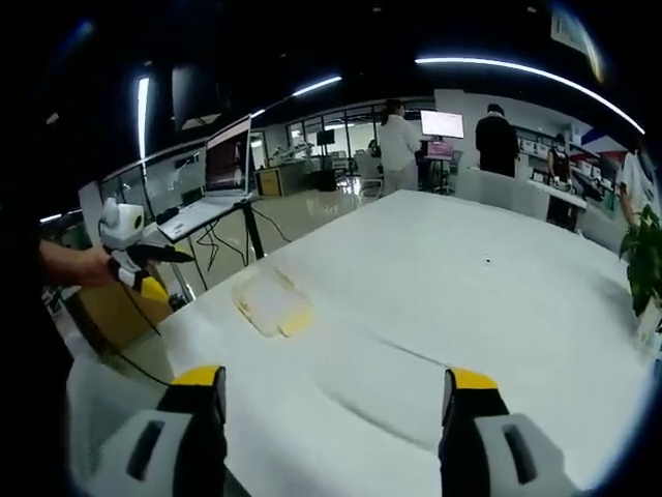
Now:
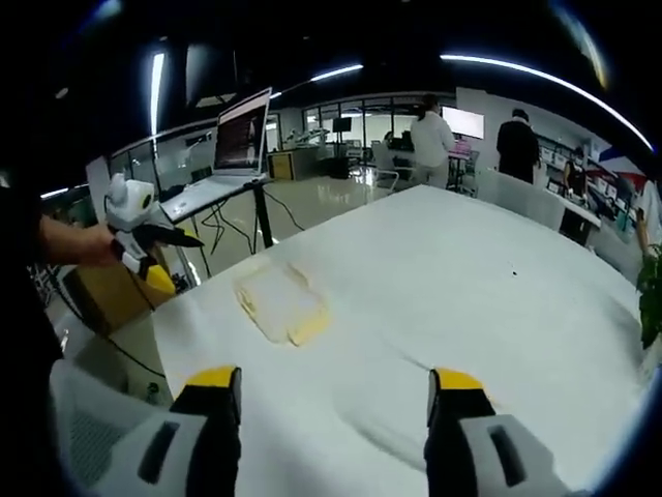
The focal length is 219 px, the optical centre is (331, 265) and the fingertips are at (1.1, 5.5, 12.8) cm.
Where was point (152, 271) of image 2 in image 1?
[146, 283]
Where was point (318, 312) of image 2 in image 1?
[305, 310]
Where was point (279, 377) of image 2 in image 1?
[272, 365]
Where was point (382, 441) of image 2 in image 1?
[369, 415]
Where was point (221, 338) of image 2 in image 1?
[219, 337]
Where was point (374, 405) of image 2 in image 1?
[360, 384]
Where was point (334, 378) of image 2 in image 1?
[321, 363]
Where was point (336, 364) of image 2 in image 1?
[322, 351]
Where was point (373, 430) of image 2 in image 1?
[361, 406]
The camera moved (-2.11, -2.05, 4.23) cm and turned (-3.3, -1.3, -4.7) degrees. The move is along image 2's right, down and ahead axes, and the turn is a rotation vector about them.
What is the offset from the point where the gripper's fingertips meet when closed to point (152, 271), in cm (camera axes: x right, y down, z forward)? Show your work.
Same point in image 1: (146, 283)
Lens distortion: too large to triangulate
Depth by eye ≈ 21.3 cm
Right of the camera ≈ -23.3 cm
Down from the camera ≈ 0.8 cm
Offset = (right, down, depth) − fingertips = (-23.3, 0.8, 21.3) − (1.1, 5.5, 12.8) = (-24.4, -4.7, 8.5) cm
Is that point where the fingertips would close? no
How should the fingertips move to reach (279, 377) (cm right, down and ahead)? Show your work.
Same point in image 1: (272, 365)
Lens distortion: too large to triangulate
Depth by eye ≈ 23.2 cm
Right of the camera ≈ -6.2 cm
Down from the camera ≈ 13.4 cm
Offset = (right, down, depth) − fingertips = (-6.2, 13.4, 23.2) − (1.1, 5.5, 12.8) = (-7.3, 7.9, 10.4) cm
Is that point where the fingertips would close? no
